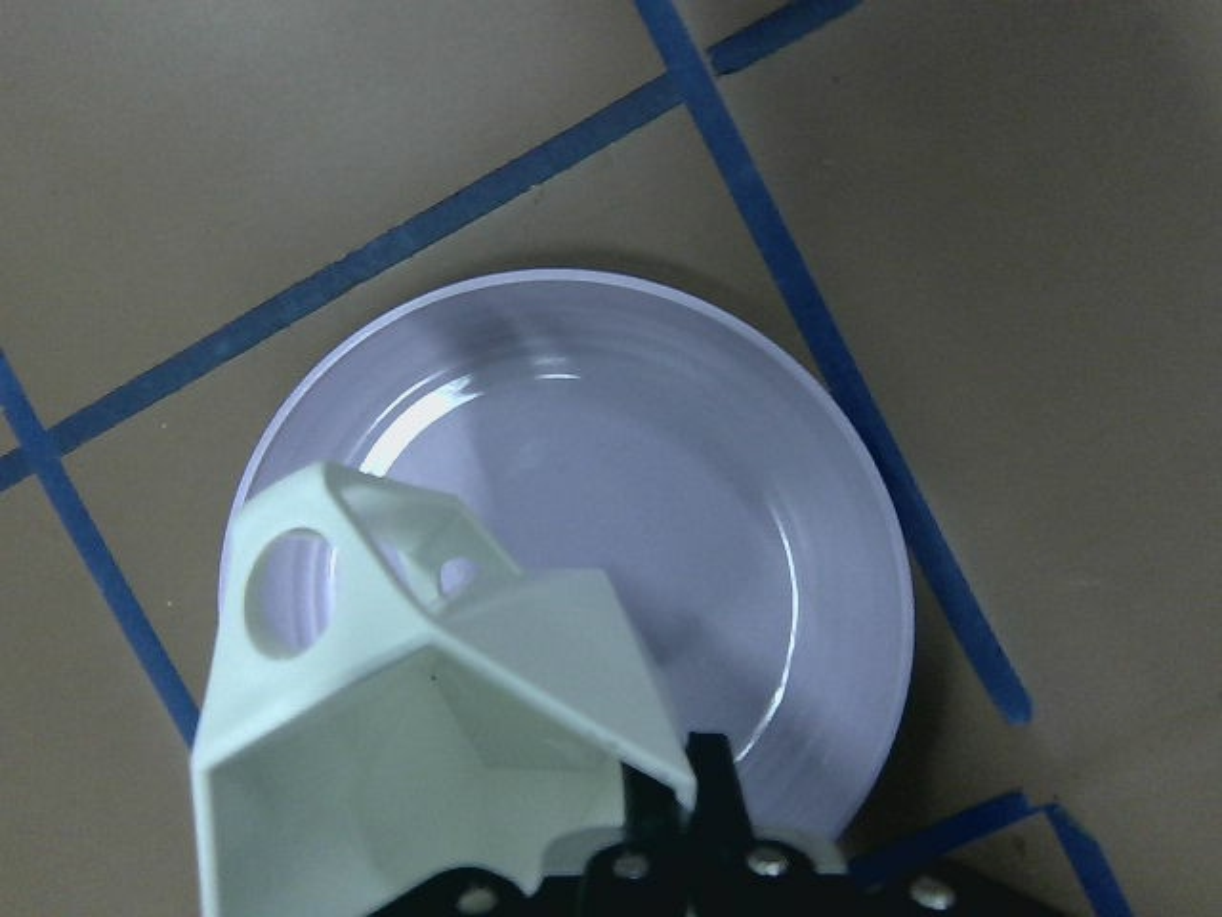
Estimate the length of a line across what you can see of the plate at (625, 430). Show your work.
Physical size ≈ 18.2 cm
Edges: (353, 335), (909, 667)
Size in pixels = √((909 − 353)² + (667 − 335)²) = 648 px
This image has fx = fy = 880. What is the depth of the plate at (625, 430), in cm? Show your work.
Depth = focal length × physical size ÷ size in pixels = 880 × 18.2 ÷ 648 = 24.7 cm
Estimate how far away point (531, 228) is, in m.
0.264
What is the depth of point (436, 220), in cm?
26.6
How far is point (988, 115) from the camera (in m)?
0.249
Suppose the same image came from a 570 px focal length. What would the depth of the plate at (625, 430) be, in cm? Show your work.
Depth = focal length × physical size ÷ size in pixels = 570 × 18.2 ÷ 648 = 16.0 cm
